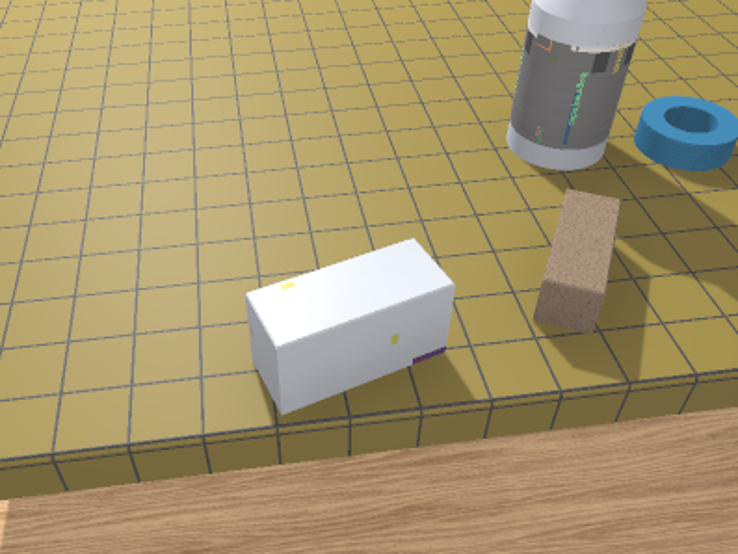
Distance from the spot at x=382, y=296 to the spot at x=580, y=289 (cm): 9.9
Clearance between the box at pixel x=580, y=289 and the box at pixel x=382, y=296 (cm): 5.0
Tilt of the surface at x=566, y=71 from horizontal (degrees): 90
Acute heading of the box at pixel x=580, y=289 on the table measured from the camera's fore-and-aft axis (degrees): 17
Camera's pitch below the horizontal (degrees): 43
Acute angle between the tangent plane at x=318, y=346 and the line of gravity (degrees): 0
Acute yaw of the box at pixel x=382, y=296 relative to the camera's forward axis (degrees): 60
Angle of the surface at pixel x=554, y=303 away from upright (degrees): 0
